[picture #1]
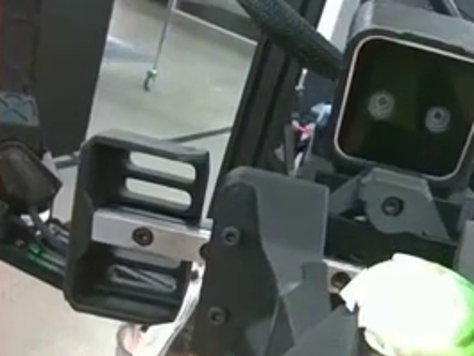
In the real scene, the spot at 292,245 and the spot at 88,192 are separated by 7 cm, point to point.
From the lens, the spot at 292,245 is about 15 cm away.
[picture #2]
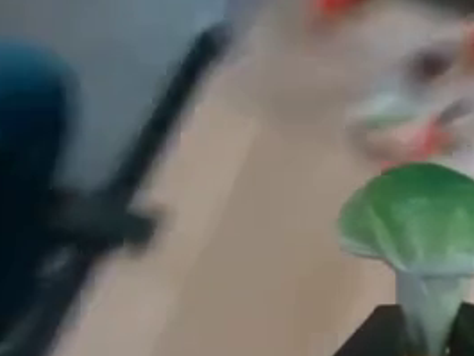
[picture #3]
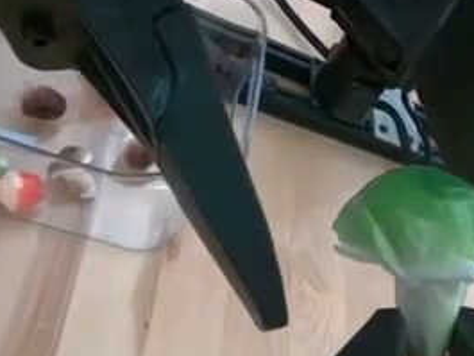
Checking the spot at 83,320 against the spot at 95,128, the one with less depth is the spot at 83,320.
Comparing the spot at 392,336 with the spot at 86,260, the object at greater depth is the spot at 86,260.
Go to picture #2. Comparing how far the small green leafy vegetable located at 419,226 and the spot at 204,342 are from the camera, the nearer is the small green leafy vegetable located at 419,226.
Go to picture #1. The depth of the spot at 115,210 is 19 cm.
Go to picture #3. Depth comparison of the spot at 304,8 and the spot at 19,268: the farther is the spot at 304,8.
